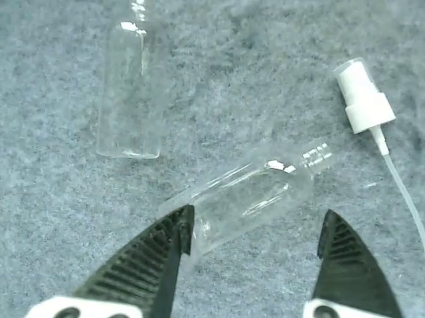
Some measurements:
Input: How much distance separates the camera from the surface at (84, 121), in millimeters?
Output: 240 millimeters
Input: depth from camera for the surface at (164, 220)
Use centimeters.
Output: 11.6 centimeters
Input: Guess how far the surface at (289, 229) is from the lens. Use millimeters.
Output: 200 millimeters
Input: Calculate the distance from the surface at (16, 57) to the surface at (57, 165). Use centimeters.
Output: 10.1 centimeters
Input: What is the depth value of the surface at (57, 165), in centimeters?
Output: 24.8 centimeters
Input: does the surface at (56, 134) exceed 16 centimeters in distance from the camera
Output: yes
